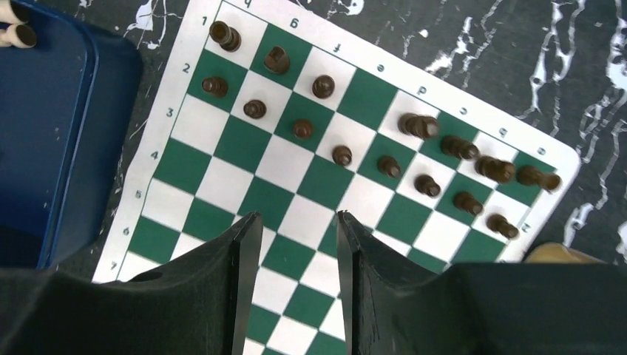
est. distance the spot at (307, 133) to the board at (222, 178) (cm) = 8.1
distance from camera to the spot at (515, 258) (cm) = 28.1
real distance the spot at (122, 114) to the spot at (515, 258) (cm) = 34.8
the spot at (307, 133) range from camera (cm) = 24.4
